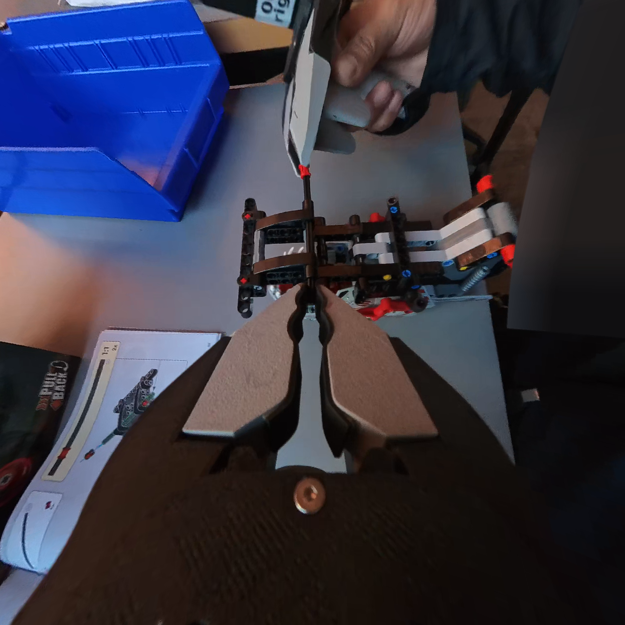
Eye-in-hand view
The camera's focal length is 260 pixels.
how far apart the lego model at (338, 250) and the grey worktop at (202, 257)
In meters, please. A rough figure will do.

0.17 meters

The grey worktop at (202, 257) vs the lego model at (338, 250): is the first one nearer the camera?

no

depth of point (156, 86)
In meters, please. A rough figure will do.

0.35 meters

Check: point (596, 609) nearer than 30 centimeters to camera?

yes

